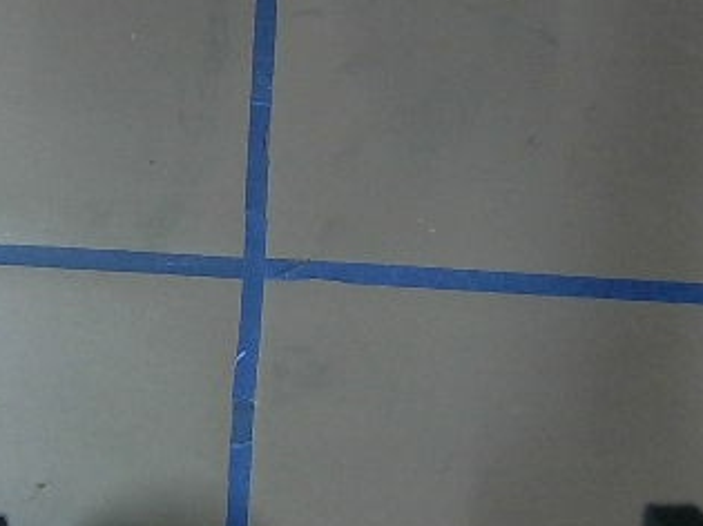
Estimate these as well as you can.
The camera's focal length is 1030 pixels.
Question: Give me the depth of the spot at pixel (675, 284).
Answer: Approx. 498 millimetres

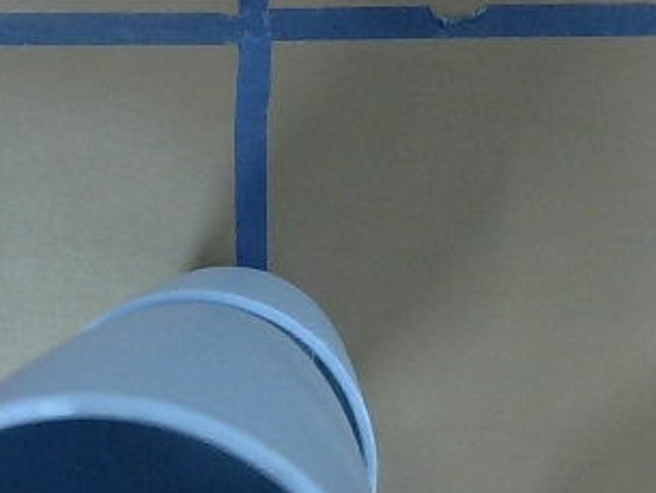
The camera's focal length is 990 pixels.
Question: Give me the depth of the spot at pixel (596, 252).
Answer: Approx. 311 millimetres

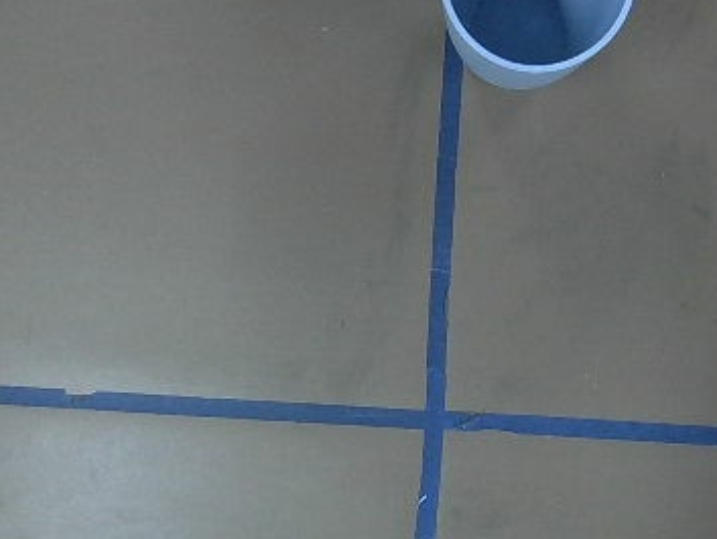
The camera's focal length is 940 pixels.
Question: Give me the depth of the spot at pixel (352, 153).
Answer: Approx. 480 millimetres

